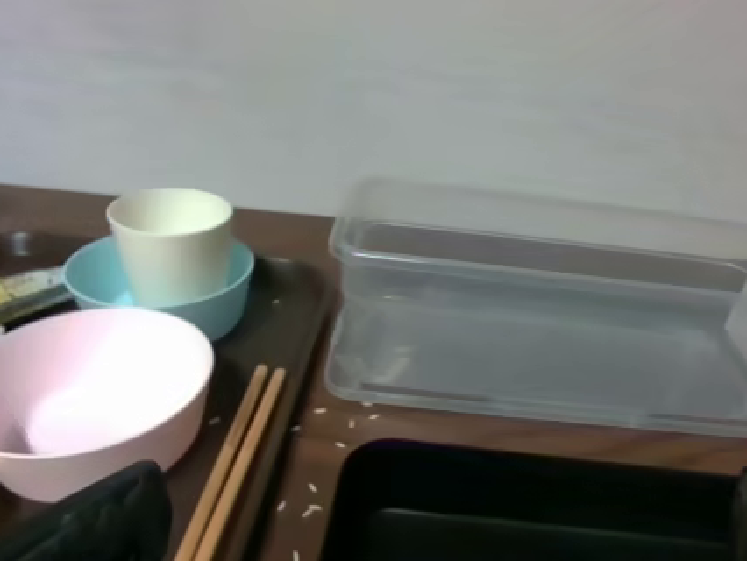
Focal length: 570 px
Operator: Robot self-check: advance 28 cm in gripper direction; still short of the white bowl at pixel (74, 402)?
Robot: no
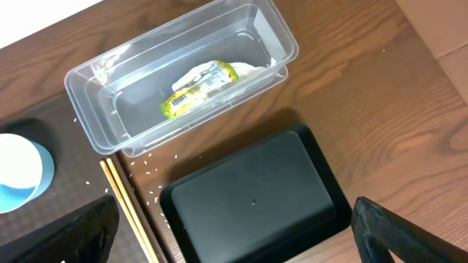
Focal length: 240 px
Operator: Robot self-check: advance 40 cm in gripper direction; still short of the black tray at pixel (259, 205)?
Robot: no
